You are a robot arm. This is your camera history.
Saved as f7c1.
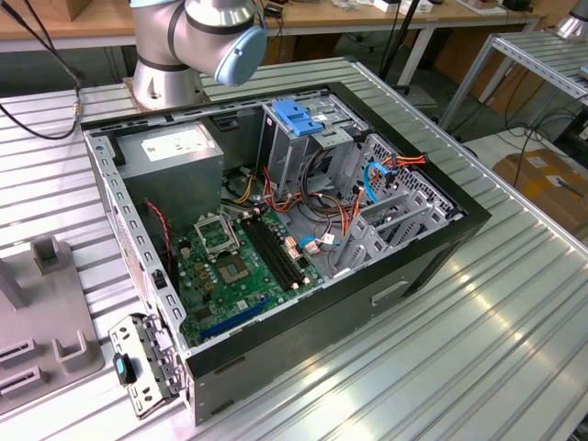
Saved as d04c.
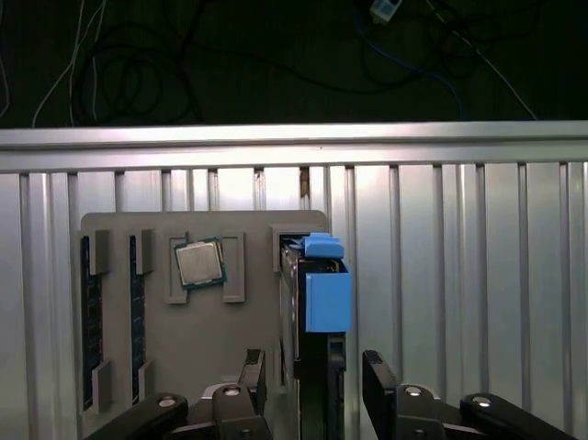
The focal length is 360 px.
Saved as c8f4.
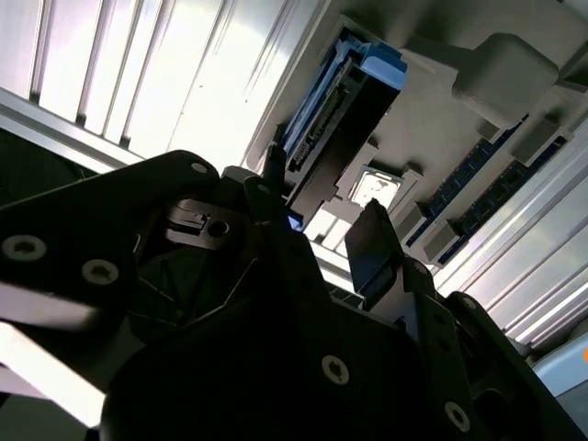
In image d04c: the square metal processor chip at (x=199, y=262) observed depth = 29.4 centimeters.
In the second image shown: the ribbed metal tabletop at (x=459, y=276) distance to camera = 32.6 centimeters.
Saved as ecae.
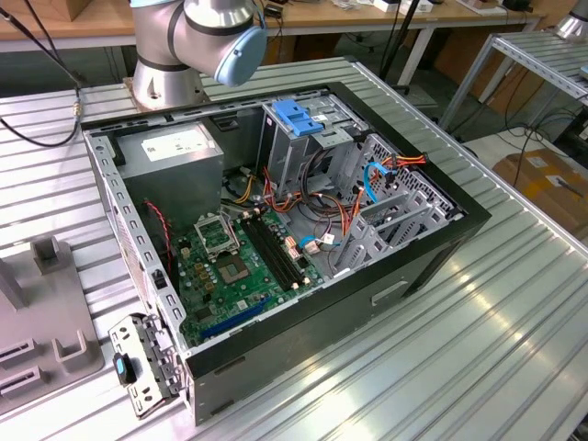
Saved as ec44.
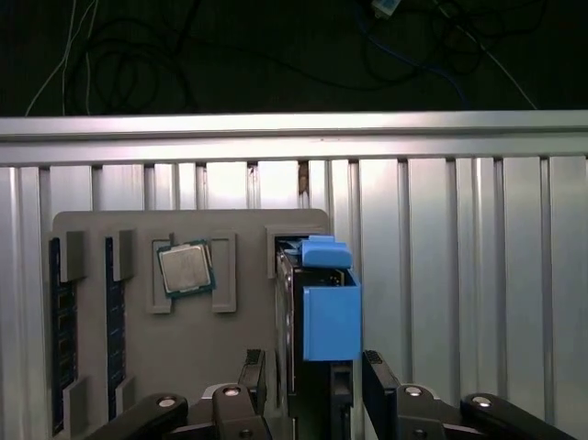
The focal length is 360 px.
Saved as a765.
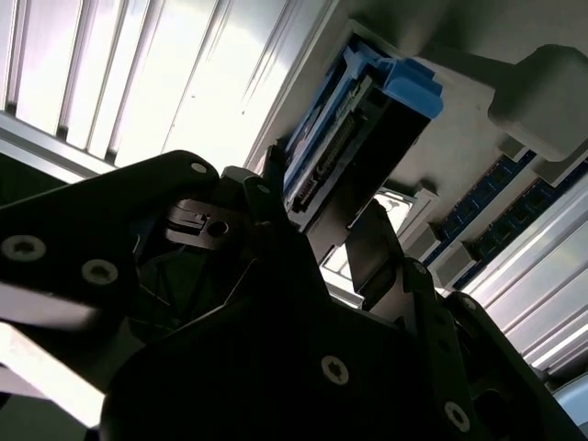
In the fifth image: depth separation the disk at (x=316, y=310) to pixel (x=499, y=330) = 16.8 centimeters.
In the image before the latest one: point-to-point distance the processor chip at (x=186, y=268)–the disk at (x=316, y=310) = 15.9 centimeters.
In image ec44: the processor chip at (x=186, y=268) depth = 26.1 centimeters.
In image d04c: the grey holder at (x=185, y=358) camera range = 30.7 centimeters.
